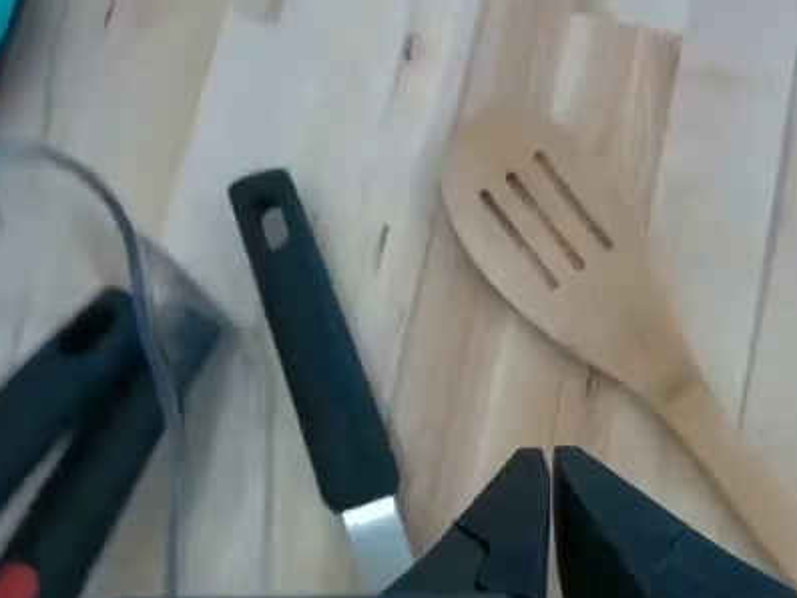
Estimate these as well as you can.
(1) how long is the handle at pixel (344,434)
Report lengths in inches. Number only.
Solution: 4.6
(2) Please work out how wide the handle at pixel (344,434) is. Report lengths in inches. Number only.
Solution: 0.9
(3) Where along the depth axis is the wooden slotted spatula, counting from the camera in inches? Number only.
Solution: 9.2
